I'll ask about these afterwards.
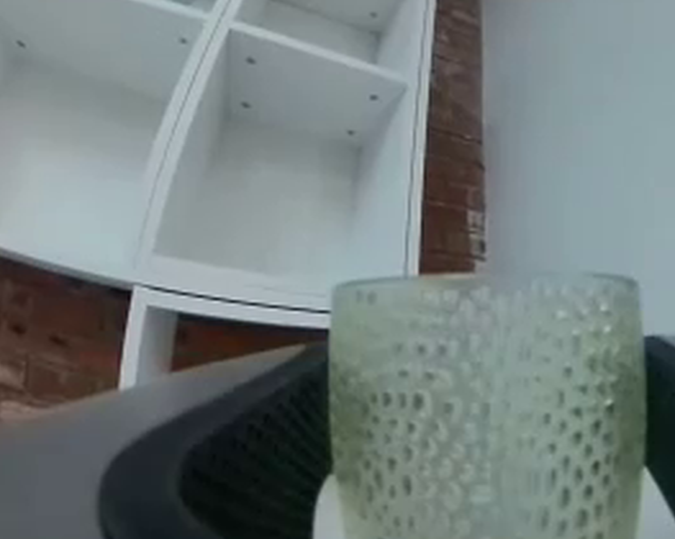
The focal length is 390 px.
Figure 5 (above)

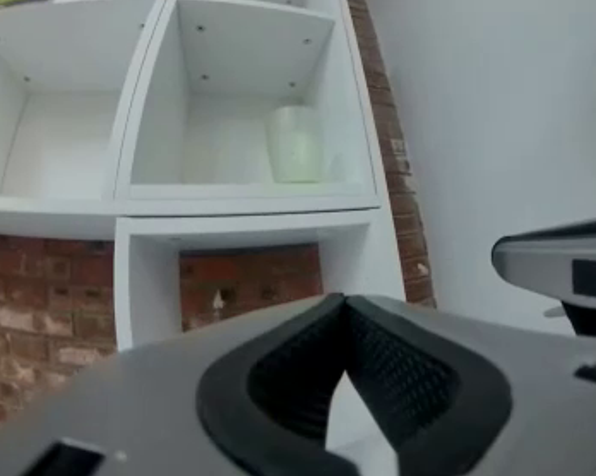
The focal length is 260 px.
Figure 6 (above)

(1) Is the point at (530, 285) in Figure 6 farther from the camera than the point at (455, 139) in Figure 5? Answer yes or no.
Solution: no
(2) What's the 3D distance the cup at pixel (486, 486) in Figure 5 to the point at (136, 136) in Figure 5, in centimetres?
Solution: around 71.6 centimeters
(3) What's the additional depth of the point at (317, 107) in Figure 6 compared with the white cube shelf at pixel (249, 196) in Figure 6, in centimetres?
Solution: around 17.4 centimeters
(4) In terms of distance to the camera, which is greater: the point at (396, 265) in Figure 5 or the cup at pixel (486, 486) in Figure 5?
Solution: the point at (396, 265) in Figure 5
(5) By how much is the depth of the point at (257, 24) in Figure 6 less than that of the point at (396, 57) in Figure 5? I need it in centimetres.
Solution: 26.0 centimeters
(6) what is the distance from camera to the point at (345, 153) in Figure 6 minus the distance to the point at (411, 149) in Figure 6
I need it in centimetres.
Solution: around -32.8 centimeters
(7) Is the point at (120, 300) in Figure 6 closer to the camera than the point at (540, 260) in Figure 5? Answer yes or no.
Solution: yes
